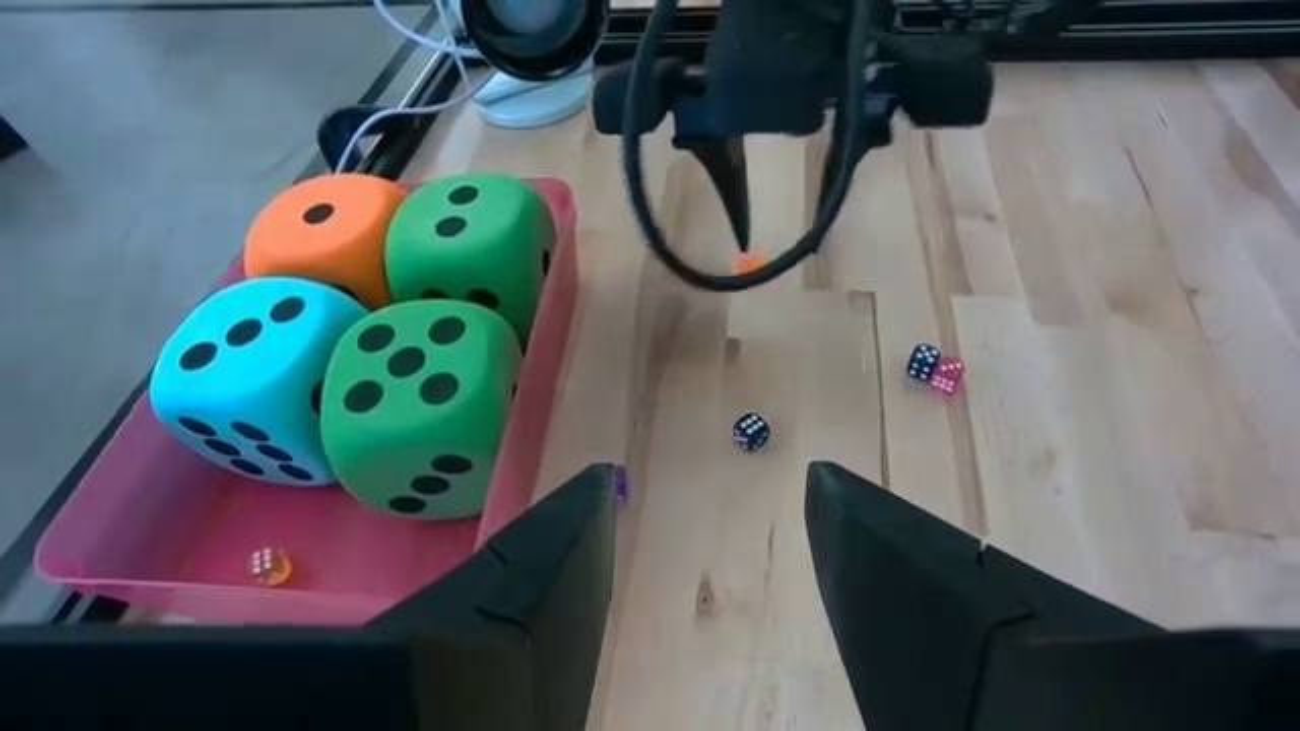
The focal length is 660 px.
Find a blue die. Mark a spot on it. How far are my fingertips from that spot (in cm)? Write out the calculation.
Where the fingertips would meet: at (716, 487), depth: about 11.0 cm
Blue die: at (250, 346), depth: about 30.2 cm
Ahead = object depth - fingertip depth = 30.2 - 11.0 = 19.2 cm
Right of the fingertips: about -19.7 cm
Down from the fingertips: about -3.1 cm
Total distance = sqrt(ahead^2 + right^2 + down^2) = sqrt(19.2^2 + (-19.7)^2 + (-3.1)^2) = 27.7 cm
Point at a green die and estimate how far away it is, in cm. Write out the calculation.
Position in the image: (421, 372)
Edges: (389, 510), (438, 301)
Apparent span = sqrt((438 - 389)^2 + (510 - 301)^2) = 215 px
Actual span: about 10.0 cm
Depth = focal length * actual span / apparent span = 660 * 10.0 / 215 = 30.7 cm
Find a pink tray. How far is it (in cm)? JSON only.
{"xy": [165, 520], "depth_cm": 32.7}
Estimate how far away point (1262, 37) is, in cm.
50.9
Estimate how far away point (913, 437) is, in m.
0.335
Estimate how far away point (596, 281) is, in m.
0.426
